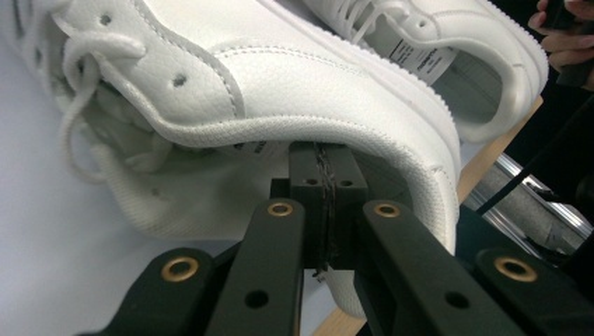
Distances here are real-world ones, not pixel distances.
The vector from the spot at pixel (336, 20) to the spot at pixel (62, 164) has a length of 24.7 cm.
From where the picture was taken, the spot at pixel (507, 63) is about 22.5 cm away.
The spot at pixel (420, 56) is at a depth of 25.0 cm.
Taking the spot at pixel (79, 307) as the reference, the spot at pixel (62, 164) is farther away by 3.0 cm.
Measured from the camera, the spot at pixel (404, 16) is 23.2 cm away.
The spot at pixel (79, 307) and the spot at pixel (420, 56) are 27.2 cm apart.
